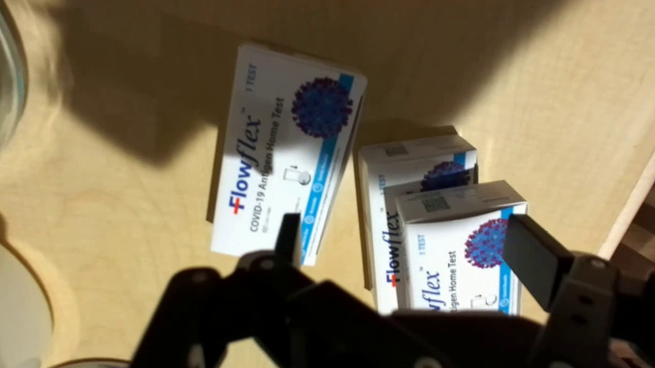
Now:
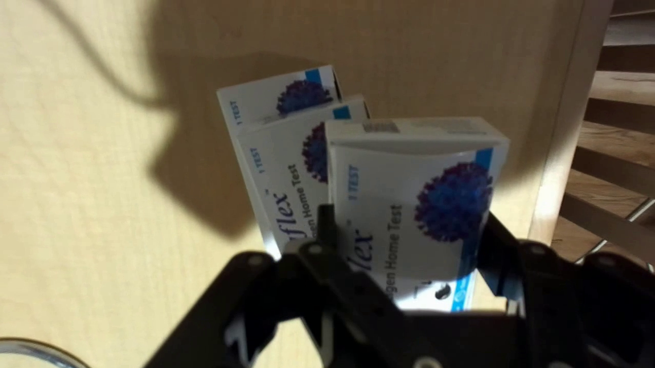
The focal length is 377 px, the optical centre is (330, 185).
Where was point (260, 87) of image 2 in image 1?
[410, 165]
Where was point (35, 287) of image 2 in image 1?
[131, 315]
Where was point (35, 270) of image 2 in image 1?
[134, 300]
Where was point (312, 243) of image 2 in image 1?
on the gripper
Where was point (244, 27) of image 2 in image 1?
[387, 95]
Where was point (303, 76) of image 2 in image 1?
[450, 158]
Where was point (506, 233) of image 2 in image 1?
on the gripper
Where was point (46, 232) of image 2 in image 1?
[151, 267]
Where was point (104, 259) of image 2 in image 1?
hidden
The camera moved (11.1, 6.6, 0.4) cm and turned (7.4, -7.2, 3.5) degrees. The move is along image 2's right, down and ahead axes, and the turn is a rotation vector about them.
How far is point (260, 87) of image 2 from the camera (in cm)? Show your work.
Same point in image 1: (410, 165)
Lens distortion: small
With the camera's turn undone = (410, 165) rotated by (-7.4, 7.2, -3.5) degrees = (461, 207)
Parallax in x = 461 − 260 = 201 px
Pixels from centre = 461 − 330 = 131 px
Depth = (focal length × move right − pixels from centre × move ahead) / parallax = (377 × 11.1 − 131 × 0.4) / 201 = (4184.7 − 52.4) / 201 = 4132.3 / 201 = 20.6 cm
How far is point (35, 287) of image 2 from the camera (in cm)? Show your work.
Same point in image 1: (131, 315)
Lens distortion: small
With the camera's turn undone = (131, 315) rotated by (-7.4, 7.2, -3.5) degrees = (189, 374)
Parallax in x = 189 − 35 = 154 px
Pixels from centre = 189 − 330 = -141 px
Depth = (focal length × move right − pixels from centre × move ahead) / parallax = (377 × 11.1 − (-141) × 0.4) / 154 = (4184.7 − (-56.4)) / 154 = 4241.1 / 154 = 27.5 cm
